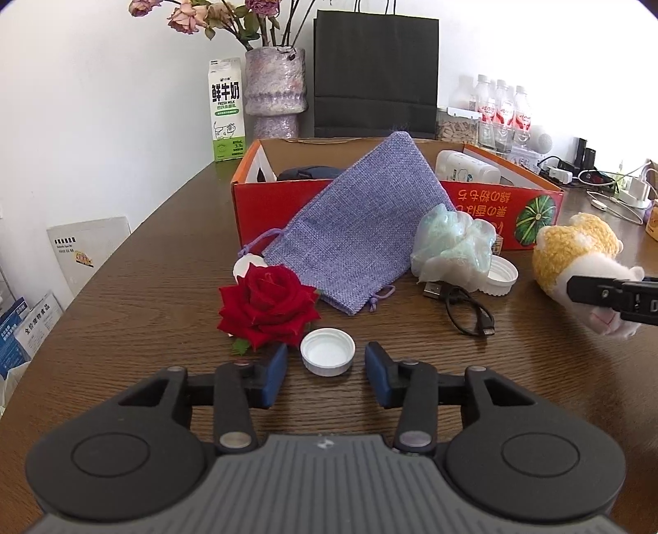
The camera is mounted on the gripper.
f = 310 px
Q: Which is closer to where the photo was taken from, the surface at x=377, y=357 or the surface at x=231, y=418?
A: The surface at x=231, y=418
Q: What is the true 3D distance from the small white plastic cap at x=328, y=352 to the surface at x=110, y=116 in millimeters?
A: 888 mm
Q: Less than 110 mm between the lens and the small white plastic cap at x=328, y=352? Write 1 for yes and 0 for no.
A: 0
Q: Work out which of the surface at x=110, y=116 and the surface at x=320, y=231 is closer to the camera.
A: The surface at x=320, y=231
Q: Camera-to-surface at x=397, y=390 range in millimeters?
A: 98 mm
Q: Distance, the surface at x=86, y=154 to the surface at x=580, y=187 in millimeters?
A: 1407 mm
Q: Compute the depth of the surface at x=86, y=154 in camera coordinates. Measure in millimeters.
A: 659 mm
